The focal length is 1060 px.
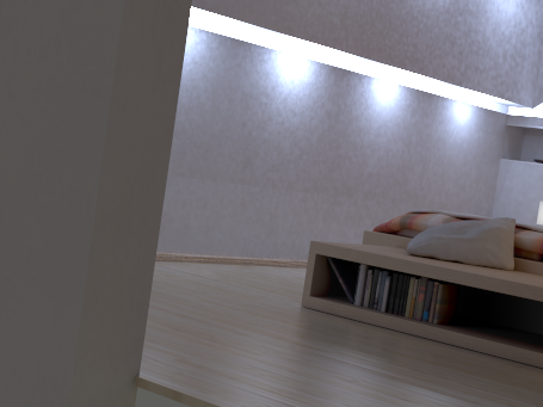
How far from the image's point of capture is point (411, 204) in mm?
7575

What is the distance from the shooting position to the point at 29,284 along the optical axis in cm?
287

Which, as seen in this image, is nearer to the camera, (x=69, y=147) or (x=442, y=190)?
(x=69, y=147)

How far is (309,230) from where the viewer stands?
6.83m

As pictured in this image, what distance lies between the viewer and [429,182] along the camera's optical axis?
7.70m

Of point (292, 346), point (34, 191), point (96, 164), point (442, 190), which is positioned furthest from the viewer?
point (442, 190)

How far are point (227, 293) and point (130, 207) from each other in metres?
2.21

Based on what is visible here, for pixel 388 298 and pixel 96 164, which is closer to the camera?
pixel 96 164

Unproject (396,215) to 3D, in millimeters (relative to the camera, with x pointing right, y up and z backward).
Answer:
(889, -85, -7470)

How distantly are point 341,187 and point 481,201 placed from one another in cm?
172

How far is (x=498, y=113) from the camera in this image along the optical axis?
825 cm

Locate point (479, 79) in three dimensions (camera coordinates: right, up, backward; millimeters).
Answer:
(1504, 900, -7602)

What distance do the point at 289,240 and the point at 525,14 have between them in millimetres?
2758

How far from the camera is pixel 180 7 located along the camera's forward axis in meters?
2.81

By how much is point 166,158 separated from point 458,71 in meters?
4.90

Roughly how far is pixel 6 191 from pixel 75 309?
46 cm

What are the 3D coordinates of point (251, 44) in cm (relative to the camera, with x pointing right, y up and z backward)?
(-12, 93, -625)

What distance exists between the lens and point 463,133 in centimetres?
794

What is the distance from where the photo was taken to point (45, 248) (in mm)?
2830

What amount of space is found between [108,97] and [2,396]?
876 mm

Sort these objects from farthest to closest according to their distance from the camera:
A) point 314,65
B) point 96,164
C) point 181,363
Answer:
point 314,65
point 181,363
point 96,164

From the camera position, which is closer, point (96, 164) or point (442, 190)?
point (96, 164)

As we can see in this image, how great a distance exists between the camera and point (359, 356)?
367cm
